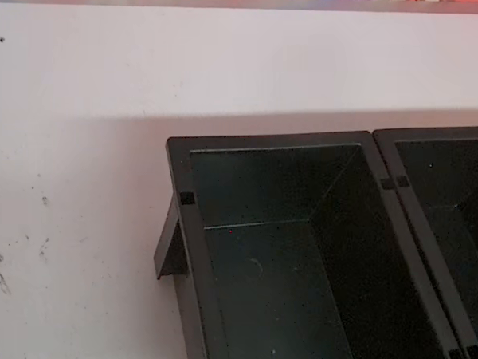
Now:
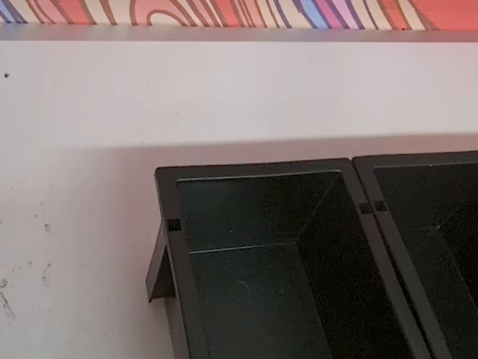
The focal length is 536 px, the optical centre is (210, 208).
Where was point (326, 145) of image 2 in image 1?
[336, 119]
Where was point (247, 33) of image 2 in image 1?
[254, 1]
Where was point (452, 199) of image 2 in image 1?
[469, 176]
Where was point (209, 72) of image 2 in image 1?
[216, 40]
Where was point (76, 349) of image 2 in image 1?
[76, 327]
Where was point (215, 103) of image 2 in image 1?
[221, 73]
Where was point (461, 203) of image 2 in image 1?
out of view
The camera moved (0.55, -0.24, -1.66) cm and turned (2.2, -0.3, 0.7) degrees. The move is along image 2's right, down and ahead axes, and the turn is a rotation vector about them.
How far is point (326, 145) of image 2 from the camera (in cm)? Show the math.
Match in image 1: (336, 119)
Lens distortion: small, but non-square pixels can throw off triangulation
Depth ~ 43.8 cm
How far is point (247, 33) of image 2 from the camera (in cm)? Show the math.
Match in image 1: (254, 1)
Lens distortion: small, but non-square pixels can throw off triangulation
Depth ~ 51.0 cm
